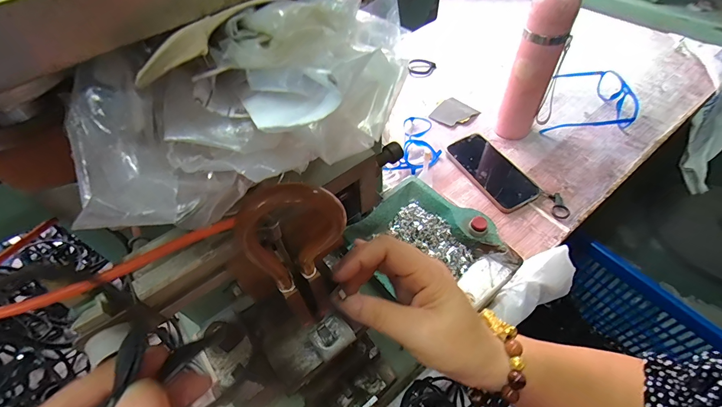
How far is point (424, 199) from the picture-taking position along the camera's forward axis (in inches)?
18.72

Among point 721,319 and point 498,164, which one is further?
point 721,319

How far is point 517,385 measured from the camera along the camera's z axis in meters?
0.234

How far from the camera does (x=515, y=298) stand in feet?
1.439

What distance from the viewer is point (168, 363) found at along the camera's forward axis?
0.467 ft

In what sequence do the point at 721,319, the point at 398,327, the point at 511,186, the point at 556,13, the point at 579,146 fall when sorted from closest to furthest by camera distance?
1. the point at 398,327
2. the point at 556,13
3. the point at 511,186
4. the point at 579,146
5. the point at 721,319

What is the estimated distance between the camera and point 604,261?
849 millimetres

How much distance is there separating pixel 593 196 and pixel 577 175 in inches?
1.82

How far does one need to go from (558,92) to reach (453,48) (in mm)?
614

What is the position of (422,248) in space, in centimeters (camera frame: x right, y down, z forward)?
(7.8, 5.8, 43.6)

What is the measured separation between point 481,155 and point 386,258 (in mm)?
418

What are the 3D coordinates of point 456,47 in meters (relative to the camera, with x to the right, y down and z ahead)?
(0.336, -0.546, 1.194)

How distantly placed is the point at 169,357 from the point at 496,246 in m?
0.368

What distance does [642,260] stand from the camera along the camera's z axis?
1.322 meters

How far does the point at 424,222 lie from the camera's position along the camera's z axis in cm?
45.5

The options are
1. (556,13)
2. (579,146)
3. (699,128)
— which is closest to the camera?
(556,13)

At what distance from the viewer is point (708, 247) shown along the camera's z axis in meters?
1.271

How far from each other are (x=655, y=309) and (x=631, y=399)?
75.2 centimetres

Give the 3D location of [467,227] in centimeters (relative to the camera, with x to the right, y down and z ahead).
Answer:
(13.6, 3.1, 43.6)

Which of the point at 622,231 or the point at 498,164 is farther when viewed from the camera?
the point at 622,231

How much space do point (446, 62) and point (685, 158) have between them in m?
0.768

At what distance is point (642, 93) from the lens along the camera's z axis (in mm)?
683

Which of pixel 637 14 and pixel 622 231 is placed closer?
pixel 637 14
